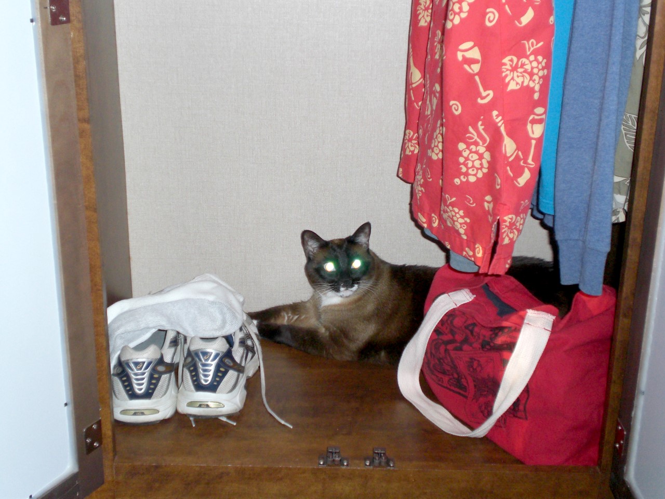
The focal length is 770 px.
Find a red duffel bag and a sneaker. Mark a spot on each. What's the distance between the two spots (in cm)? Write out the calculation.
Red duffel bag: pixel (513, 367), depth ≈ 110.5 cm
Sneaker: pixel (146, 380), depth ≈ 119.7 cm
Difference across the image ≈ 55.3 cm
Depth difference = 119.7 - 110.5 = 9.2 cm
Straight-line distance = √(difference across the image² + depth difference²) = √(55.3² + 9.2²) = 56.1 cm
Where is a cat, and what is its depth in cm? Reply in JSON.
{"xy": [371, 301], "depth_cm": 149.2}
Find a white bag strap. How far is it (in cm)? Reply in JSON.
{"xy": [511, 373], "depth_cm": 110.6}
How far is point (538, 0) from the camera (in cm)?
95.5
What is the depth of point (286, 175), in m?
1.464
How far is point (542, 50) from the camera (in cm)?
96.6
